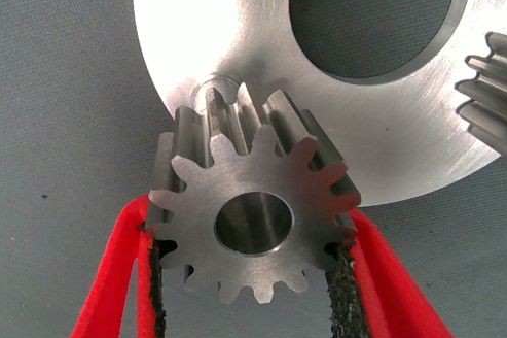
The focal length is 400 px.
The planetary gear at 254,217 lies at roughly 8 centimetres from the camera.
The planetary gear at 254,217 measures 4 centimetres across.
